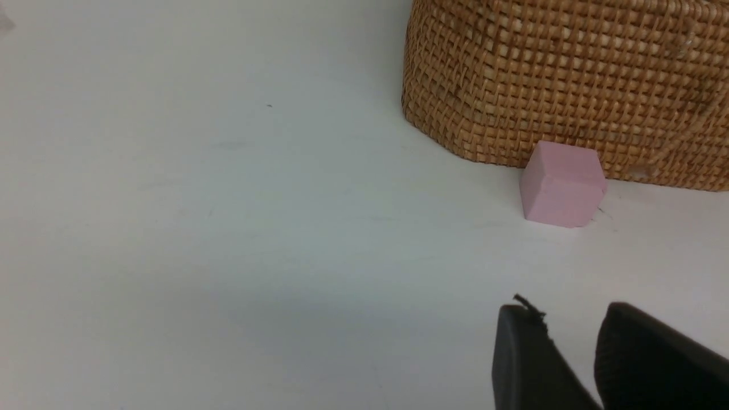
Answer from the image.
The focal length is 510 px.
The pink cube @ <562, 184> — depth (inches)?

11.2 in

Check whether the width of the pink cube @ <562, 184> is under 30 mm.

No

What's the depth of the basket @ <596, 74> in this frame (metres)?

0.290 m

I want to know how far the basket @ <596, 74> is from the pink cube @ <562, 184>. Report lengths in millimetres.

65 mm

